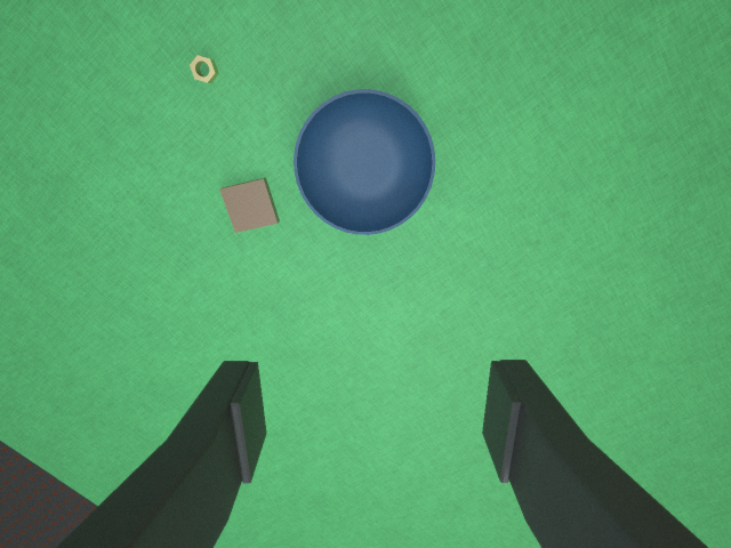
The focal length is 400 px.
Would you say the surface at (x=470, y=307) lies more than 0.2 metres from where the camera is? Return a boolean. true
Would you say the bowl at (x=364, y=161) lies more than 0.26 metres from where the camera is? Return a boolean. true
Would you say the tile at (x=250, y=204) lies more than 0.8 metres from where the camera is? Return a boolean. false
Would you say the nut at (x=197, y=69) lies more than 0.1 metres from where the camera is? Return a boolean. true
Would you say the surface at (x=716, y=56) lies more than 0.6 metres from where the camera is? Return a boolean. false
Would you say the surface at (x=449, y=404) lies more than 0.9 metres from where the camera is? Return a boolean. false
